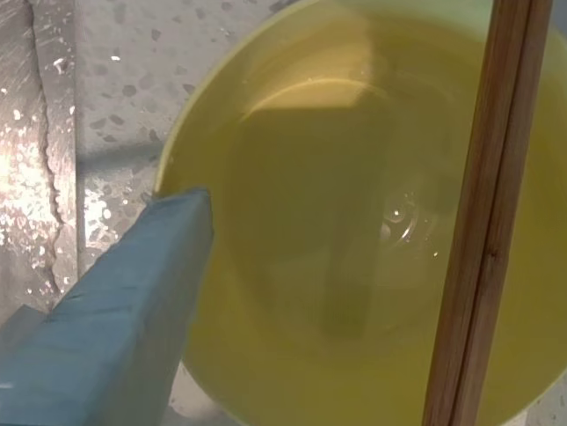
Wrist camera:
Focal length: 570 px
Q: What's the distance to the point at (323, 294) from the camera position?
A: Depth: 176 mm.
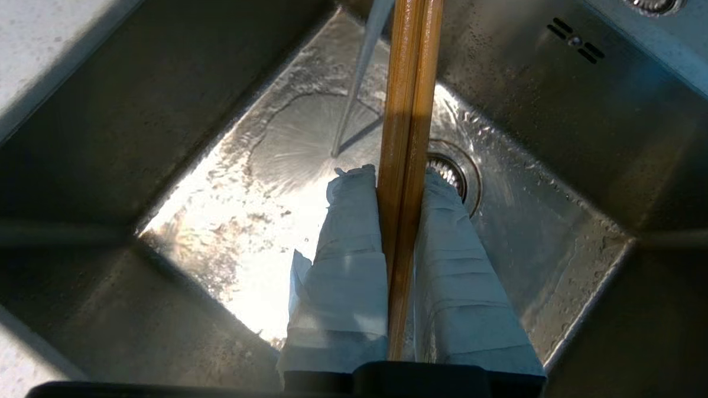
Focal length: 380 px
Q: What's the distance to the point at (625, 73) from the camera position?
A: Depth: 304 mm.
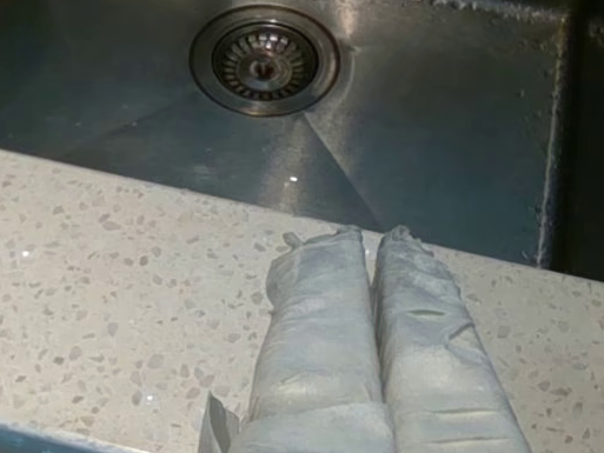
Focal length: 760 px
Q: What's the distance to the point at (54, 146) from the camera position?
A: Depth: 575 mm.
